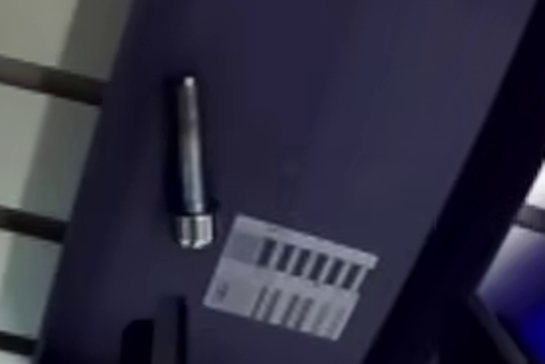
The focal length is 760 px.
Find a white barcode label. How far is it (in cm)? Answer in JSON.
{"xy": [289, 275], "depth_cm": 24.9}
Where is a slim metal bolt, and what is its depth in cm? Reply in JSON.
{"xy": [192, 222], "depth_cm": 22.4}
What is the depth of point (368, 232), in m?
0.242
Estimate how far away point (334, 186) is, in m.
0.234
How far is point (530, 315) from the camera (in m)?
0.268
